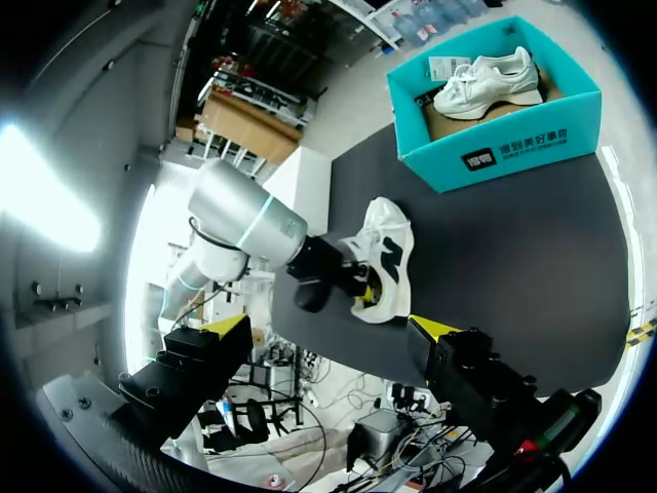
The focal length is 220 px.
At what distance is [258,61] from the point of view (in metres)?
3.028

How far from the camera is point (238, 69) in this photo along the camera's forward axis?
239.9 cm

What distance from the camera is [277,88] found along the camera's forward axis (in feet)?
9.305

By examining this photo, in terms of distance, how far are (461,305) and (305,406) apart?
6.952 feet

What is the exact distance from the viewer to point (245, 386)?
196.7cm

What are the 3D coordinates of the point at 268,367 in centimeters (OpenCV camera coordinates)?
(-57.5, 119.4, 176.5)

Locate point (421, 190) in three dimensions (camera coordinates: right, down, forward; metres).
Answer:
(0.217, -0.120, 0.468)

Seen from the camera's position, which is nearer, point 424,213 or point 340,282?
point 340,282

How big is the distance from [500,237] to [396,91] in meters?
0.387

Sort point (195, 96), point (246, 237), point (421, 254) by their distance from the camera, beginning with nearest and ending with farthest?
point (246, 237) → point (421, 254) → point (195, 96)

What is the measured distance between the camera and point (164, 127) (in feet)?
10.783

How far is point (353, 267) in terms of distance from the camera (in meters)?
0.366

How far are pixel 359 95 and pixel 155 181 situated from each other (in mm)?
4505

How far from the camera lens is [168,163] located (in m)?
3.764

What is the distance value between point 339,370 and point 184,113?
549.6 centimetres

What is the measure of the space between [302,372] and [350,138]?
2.442 metres

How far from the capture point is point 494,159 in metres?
0.271

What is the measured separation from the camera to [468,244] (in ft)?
1.156

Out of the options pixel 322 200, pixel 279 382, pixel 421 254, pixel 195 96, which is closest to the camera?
pixel 421 254

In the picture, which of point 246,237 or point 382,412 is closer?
point 246,237

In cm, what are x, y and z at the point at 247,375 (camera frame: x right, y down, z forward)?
(-86.0, 141.9, 187.6)

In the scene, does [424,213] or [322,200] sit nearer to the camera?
[424,213]

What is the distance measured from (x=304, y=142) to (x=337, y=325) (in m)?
3.088
